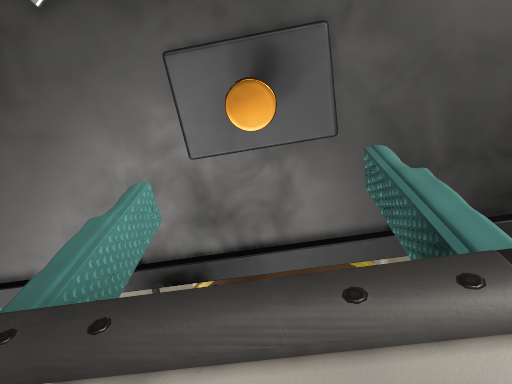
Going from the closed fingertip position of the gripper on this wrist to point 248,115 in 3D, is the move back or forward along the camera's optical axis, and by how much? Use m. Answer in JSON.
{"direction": "forward", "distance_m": 0.063}

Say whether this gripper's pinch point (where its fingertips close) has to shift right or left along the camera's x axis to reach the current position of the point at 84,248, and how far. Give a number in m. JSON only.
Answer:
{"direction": "left", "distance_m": 0.062}

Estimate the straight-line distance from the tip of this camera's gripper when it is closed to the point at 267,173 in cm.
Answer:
13.6

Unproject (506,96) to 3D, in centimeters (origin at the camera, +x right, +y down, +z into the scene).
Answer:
(20.2, -7.7, 28.8)

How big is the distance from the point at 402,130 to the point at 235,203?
15.9 cm

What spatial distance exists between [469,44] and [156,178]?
0.278 metres

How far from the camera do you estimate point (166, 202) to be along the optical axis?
0.336 m

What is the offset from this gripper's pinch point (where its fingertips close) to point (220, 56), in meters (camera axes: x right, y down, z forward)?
(-0.028, -0.101, 0.090)

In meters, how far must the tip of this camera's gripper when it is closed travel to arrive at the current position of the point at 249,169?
0.136

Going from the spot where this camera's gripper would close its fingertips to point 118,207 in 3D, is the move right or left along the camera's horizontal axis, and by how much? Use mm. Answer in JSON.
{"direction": "left", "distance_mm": 62}

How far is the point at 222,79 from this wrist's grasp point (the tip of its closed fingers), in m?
0.132

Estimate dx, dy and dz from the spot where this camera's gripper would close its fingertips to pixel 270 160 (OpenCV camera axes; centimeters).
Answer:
(1.2, -2.5, 13.0)

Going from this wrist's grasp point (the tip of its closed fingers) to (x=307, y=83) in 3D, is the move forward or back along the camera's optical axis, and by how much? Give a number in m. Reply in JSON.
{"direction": "forward", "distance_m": 0.096}

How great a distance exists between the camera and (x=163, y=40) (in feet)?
0.918

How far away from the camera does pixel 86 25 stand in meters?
0.277

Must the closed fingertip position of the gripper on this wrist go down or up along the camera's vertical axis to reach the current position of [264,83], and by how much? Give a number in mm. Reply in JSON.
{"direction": "up", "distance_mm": 70}

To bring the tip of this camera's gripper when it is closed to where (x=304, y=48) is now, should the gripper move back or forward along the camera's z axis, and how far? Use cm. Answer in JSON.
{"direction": "forward", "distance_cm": 8.6}

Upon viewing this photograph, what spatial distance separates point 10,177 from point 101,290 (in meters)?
0.271

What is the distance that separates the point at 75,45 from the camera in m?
0.283

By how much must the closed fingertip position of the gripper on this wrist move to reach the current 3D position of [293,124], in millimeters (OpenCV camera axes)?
(30, -53, 109)
